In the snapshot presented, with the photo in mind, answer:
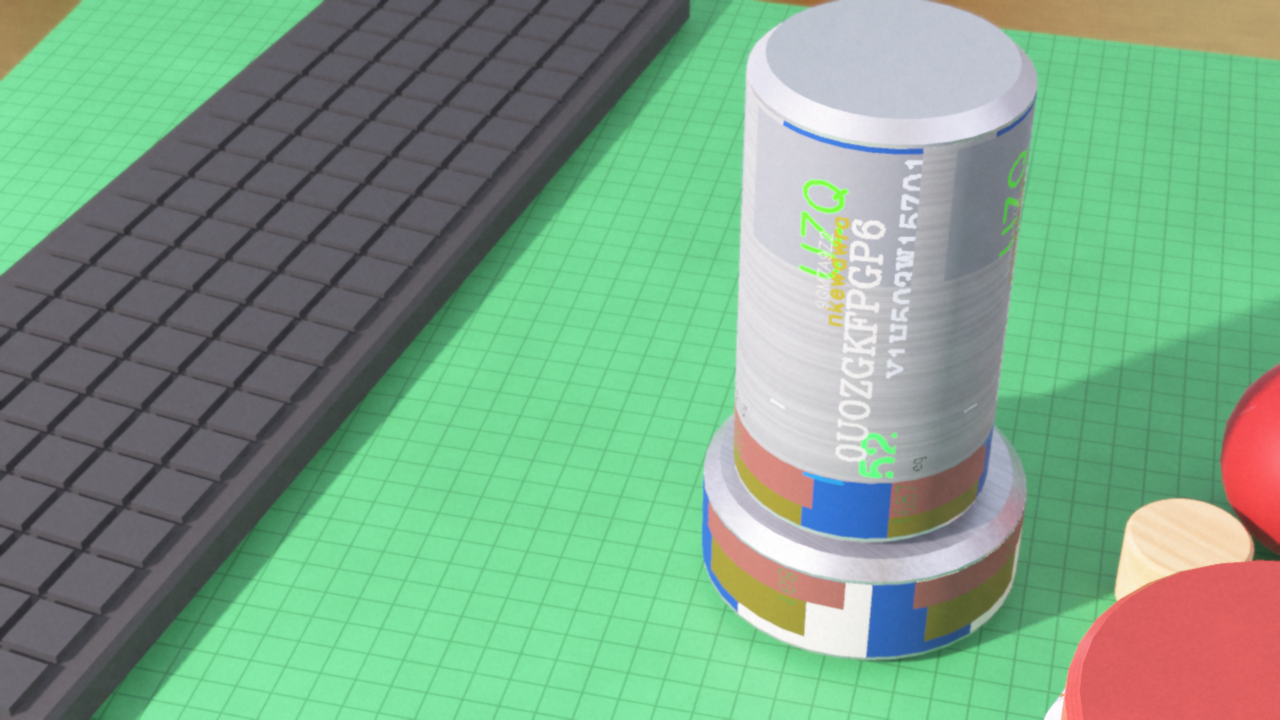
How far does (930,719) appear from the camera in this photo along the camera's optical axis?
521mm

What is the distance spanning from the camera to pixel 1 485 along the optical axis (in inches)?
22.36

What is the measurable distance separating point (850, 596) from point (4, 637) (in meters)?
0.212

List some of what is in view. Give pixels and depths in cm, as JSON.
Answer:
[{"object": "can", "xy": [877, 263], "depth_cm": 46.7}]

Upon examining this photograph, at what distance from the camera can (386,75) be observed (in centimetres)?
75.3

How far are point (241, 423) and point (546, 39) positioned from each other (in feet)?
0.802

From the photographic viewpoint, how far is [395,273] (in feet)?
2.135

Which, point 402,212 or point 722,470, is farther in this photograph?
point 402,212

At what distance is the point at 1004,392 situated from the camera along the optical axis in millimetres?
630

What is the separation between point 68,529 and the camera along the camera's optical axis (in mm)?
553

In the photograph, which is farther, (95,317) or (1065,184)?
(1065,184)

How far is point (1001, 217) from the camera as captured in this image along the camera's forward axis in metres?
0.473

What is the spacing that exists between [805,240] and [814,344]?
28 millimetres

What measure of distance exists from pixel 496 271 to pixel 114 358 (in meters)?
0.131

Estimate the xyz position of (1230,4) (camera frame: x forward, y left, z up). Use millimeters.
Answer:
(2671, -758, 457)

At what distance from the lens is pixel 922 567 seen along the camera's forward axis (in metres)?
0.518

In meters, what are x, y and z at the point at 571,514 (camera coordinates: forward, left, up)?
(0.584, 0.019, -0.043)

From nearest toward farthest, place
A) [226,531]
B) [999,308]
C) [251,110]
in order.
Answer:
[999,308] → [226,531] → [251,110]
